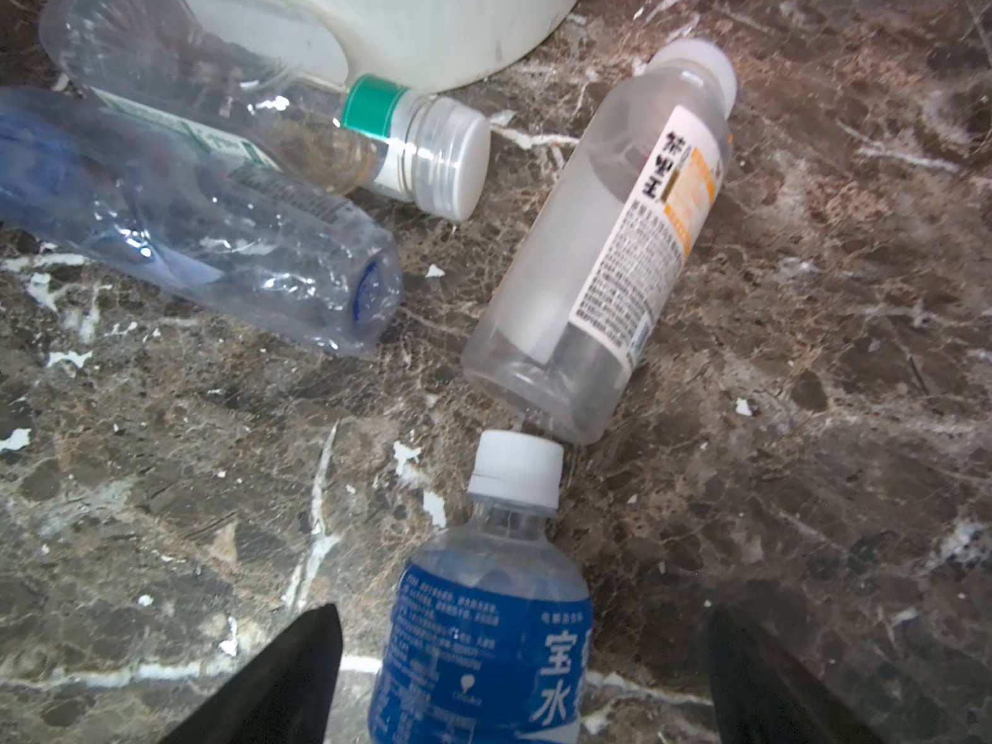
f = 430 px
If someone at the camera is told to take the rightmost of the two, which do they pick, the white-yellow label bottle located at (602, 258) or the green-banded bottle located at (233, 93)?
the white-yellow label bottle
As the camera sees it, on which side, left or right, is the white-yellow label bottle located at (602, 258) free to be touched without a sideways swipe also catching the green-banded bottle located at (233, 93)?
right
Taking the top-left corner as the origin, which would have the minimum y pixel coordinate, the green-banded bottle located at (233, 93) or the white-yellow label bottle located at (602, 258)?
the green-banded bottle
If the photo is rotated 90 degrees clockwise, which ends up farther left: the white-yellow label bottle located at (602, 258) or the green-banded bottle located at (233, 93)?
the white-yellow label bottle
